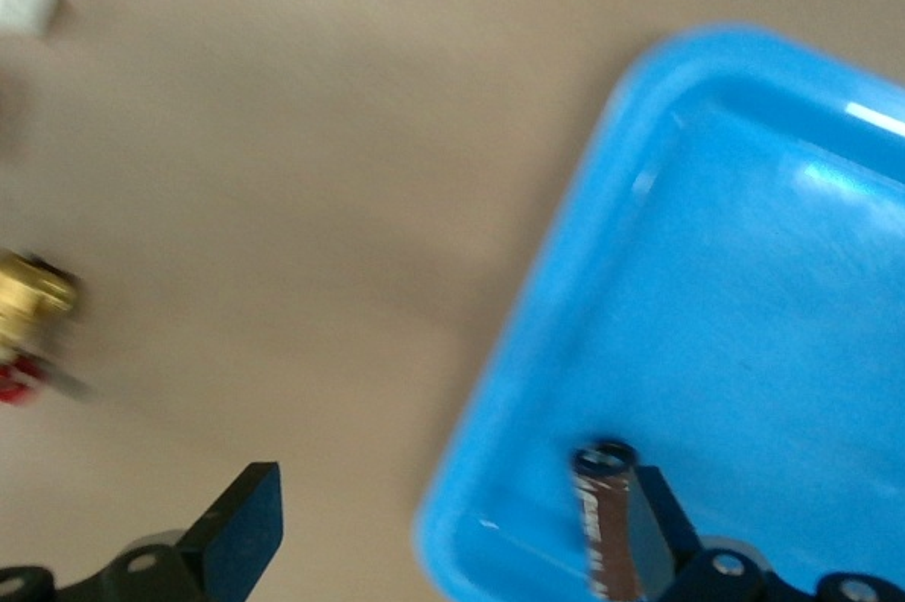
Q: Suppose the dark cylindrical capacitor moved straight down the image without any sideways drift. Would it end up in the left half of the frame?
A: no
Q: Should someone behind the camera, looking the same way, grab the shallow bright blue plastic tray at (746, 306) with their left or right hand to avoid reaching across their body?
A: right
